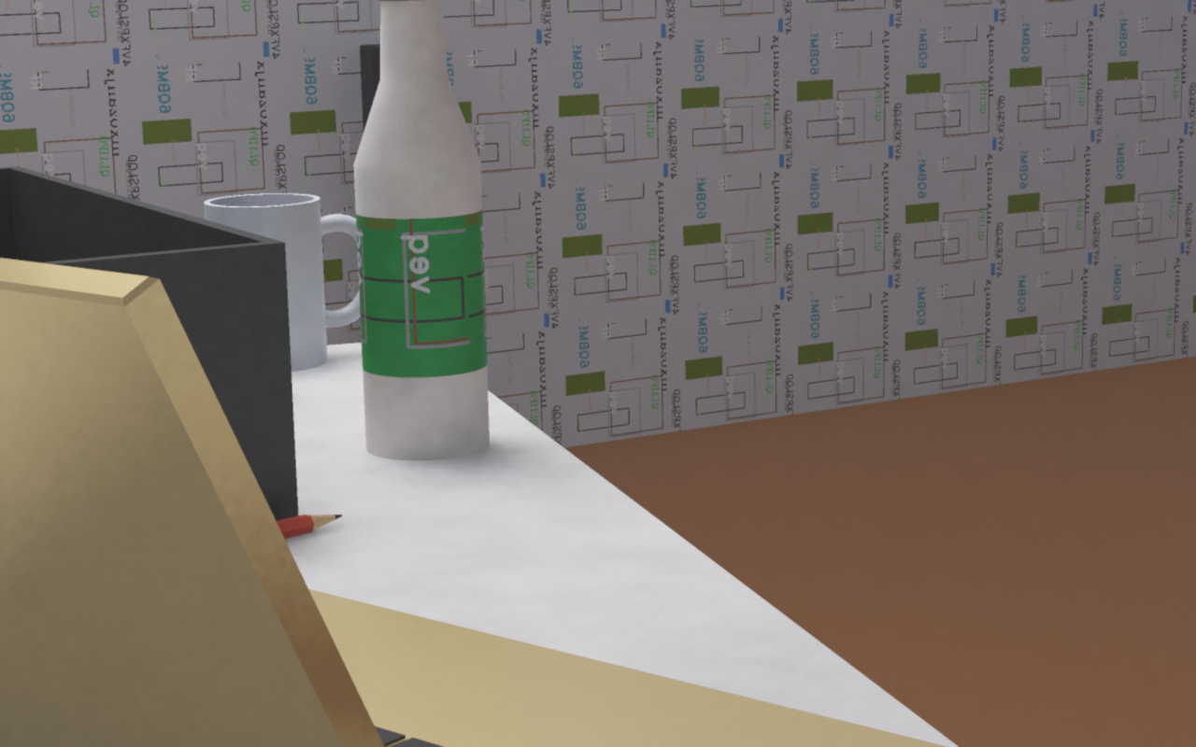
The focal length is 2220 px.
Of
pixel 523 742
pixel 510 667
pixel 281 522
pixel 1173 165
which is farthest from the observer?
pixel 1173 165

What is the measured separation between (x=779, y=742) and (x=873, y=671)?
2.789m

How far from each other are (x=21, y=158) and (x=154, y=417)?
158.16 inches

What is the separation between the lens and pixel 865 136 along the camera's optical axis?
16.930ft

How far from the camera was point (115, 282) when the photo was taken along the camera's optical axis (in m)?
0.356

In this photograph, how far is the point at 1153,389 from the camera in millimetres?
5372

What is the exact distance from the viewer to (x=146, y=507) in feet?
1.271

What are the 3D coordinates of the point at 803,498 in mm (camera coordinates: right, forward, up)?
(408, 4425, -248)

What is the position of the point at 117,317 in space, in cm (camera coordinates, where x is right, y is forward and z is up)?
(-7.6, 35.4, 0.9)

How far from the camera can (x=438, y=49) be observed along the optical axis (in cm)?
103.3

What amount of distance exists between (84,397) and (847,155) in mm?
4840

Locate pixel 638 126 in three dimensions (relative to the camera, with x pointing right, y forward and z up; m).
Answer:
(0.089, 4.865, 0.541)

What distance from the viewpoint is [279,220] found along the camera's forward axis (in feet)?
4.113

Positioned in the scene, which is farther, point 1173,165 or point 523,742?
point 1173,165

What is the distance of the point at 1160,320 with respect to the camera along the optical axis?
569.5 centimetres

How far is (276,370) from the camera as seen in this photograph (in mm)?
926

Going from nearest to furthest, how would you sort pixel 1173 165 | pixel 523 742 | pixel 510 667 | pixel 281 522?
pixel 523 742
pixel 510 667
pixel 281 522
pixel 1173 165

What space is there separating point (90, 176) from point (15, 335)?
4036mm

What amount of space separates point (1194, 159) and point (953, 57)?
2.699ft

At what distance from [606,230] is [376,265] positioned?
12.603 feet

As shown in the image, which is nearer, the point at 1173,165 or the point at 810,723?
the point at 810,723

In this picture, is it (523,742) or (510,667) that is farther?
(510,667)

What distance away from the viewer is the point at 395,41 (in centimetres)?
102.8
